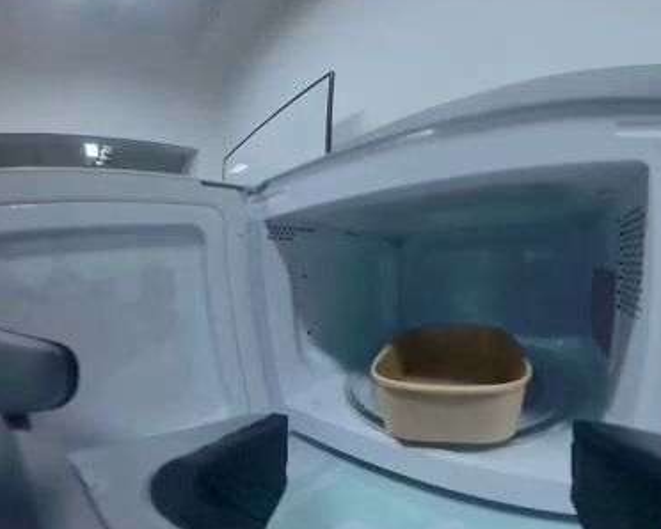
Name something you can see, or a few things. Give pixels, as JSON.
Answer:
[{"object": "glass turntable", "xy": [558, 384]}]

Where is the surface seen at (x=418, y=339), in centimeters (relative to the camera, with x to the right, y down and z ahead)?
(9.5, 8.4, 27.8)

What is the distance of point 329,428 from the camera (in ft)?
0.711

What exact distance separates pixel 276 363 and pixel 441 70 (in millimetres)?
1069

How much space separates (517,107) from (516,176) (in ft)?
0.120

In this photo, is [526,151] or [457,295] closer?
[526,151]

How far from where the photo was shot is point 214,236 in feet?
0.771

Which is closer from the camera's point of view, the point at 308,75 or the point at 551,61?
the point at 551,61

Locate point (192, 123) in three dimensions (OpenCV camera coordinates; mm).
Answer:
(-1433, -1385, 2592)

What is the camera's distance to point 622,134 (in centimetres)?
6.9

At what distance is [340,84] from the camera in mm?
1244

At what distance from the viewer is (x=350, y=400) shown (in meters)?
0.244

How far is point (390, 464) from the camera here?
173 millimetres

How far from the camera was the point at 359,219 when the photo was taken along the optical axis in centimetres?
26.2

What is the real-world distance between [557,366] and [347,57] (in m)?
1.546

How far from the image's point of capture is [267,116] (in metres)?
1.837

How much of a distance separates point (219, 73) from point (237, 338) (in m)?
3.427

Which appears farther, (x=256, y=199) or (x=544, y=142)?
(x=256, y=199)
